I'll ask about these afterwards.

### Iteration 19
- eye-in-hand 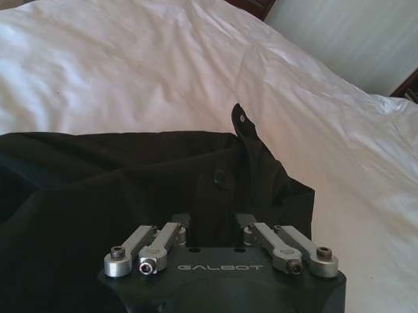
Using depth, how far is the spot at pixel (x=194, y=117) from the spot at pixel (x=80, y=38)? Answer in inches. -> 9.3 inches
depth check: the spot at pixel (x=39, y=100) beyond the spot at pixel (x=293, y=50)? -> No

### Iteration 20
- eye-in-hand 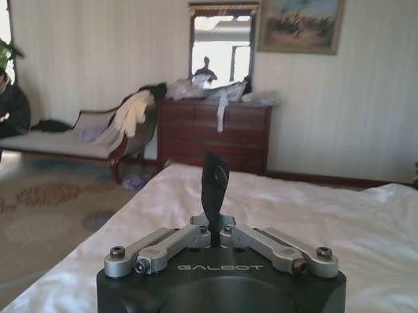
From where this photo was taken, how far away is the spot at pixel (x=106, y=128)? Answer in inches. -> 132.8 inches

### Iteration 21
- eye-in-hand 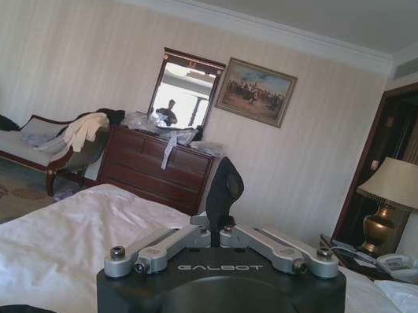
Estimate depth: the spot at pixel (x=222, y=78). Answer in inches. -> 143.3 inches
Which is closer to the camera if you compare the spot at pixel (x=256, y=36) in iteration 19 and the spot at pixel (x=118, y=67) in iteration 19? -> The spot at pixel (x=118, y=67) in iteration 19
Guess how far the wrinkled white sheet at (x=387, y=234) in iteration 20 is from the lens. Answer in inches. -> 44.5 inches
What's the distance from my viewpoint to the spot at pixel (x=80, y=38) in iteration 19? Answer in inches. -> 19.8 inches
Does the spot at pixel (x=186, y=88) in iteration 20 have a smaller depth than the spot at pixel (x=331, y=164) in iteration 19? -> No
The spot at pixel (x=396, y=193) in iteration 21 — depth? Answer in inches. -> 86.0 inches
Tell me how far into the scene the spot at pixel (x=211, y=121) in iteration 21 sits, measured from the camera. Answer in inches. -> 145.6 inches
